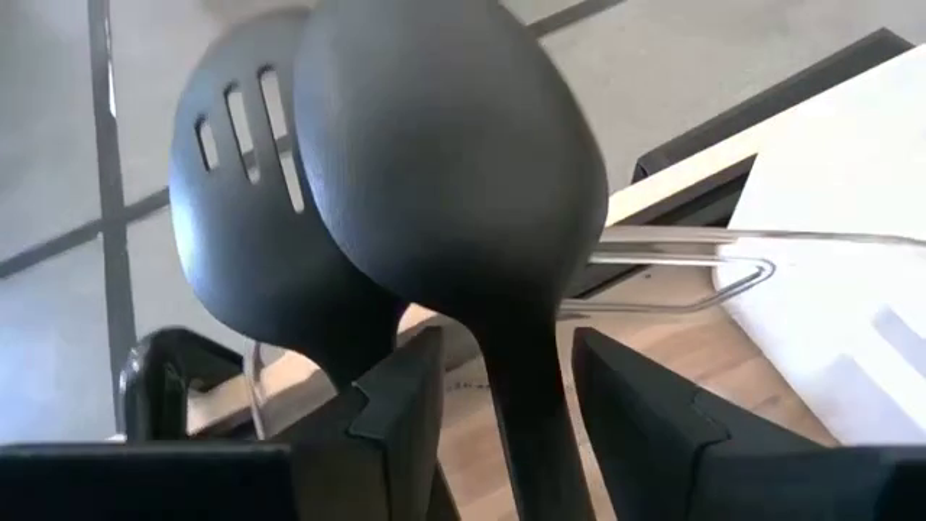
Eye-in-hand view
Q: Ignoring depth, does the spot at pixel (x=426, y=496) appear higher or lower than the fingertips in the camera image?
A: lower
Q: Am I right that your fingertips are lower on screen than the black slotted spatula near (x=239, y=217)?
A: yes
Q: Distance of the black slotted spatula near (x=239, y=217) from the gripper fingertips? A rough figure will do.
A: 0.07m
